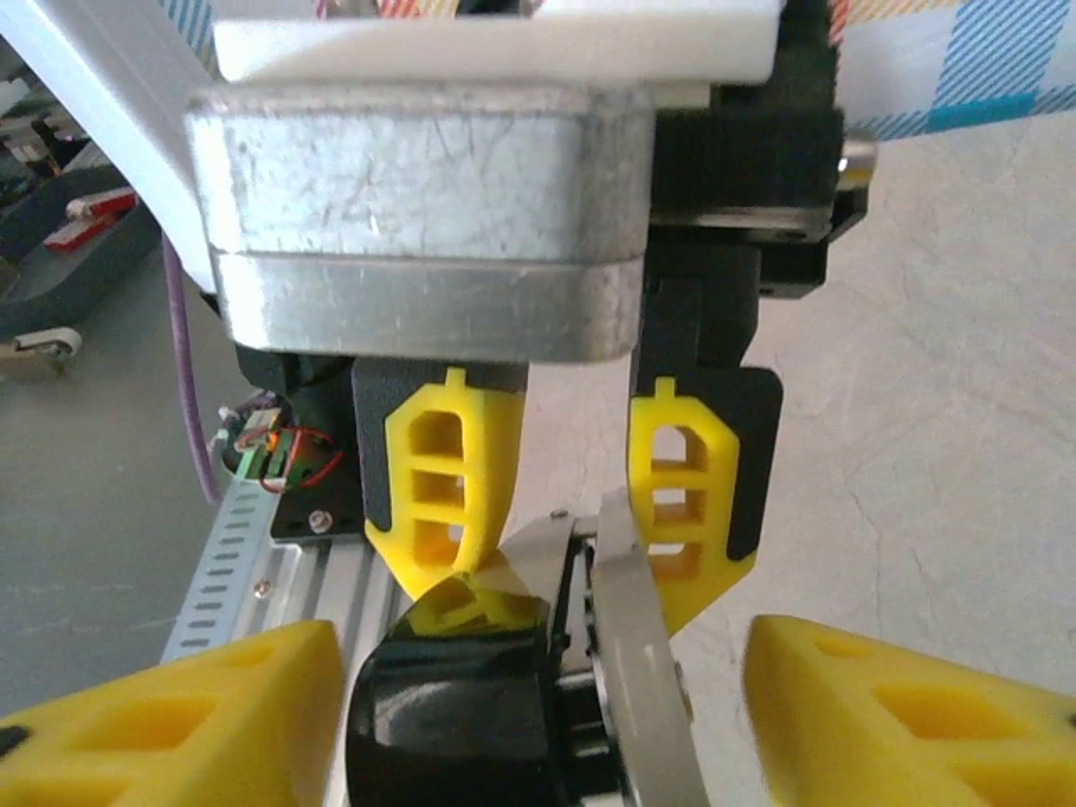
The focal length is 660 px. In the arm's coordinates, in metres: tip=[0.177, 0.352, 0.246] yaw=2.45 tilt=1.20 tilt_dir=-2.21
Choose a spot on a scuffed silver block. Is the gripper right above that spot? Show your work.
Scuffed silver block: pixel (422, 221)
Spot straight below the gripper: (540, 655)
Offset right in the image ≈ 0.000 m
Offset up in the image ≈ 0.013 m
Image right, in the arm's axes = (cos(yaw), sin(yaw)) = (cos(2.45), sin(2.45)) = (-0.770, 0.638)
Image up, in the arm's axes = (-sin(yaw), cos(yaw)) = (-0.638, -0.770)
Move = offset right × image right + offset up × image up = 0.000 × (-0.770, 0.638) + 0.013 × (-0.638, -0.770) = (-0.008, -0.010) m
Target = tip + move = (0.177, 0.352) + (-0.008, -0.010) = (0.169, 0.342) m
Length of the move = √((-0.008)² + (-0.010)²) = 0.013 m
Lined up (within 0.02 m)? 0.013 < 0.02, so yes
